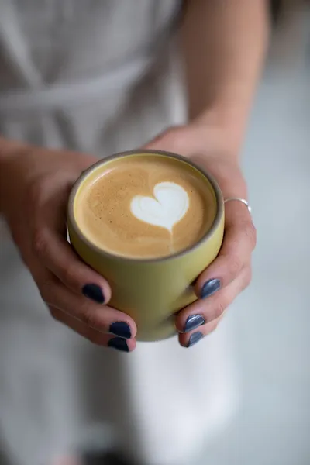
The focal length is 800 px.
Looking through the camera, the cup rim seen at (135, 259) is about 407 mm away.
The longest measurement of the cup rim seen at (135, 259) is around 85 mm.
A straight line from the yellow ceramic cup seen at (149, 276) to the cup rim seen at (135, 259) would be 12 mm long.
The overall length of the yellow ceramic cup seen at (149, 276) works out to 100 mm.
